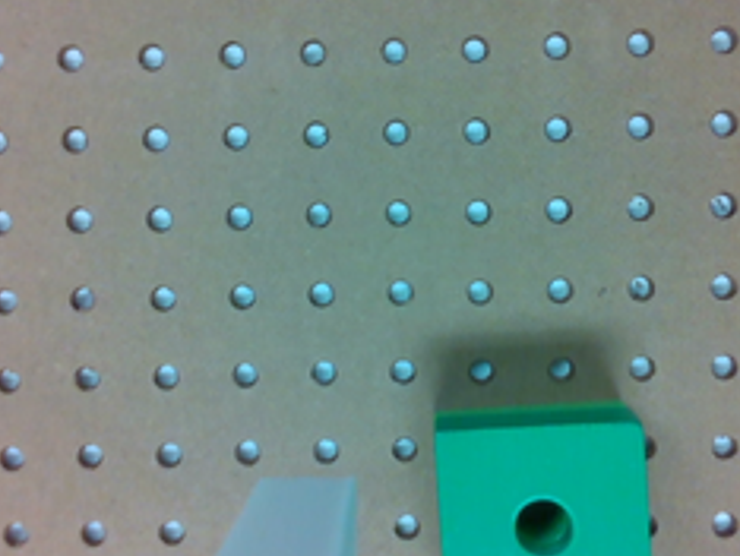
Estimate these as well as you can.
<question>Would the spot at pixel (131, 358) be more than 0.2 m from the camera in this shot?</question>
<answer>yes</answer>
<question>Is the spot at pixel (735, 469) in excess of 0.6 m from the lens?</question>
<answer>no</answer>
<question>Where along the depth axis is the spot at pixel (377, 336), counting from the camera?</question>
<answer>The spot at pixel (377, 336) sits about 0.309 m away.</answer>
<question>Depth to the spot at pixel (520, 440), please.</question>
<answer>I'd estimate 0.279 m.</answer>
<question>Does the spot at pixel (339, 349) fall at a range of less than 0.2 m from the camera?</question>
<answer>no</answer>
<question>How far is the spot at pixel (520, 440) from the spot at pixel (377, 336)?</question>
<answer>It comes to 0.058 m.</answer>
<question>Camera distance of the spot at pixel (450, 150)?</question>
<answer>The spot at pixel (450, 150) sits about 0.303 m away.</answer>
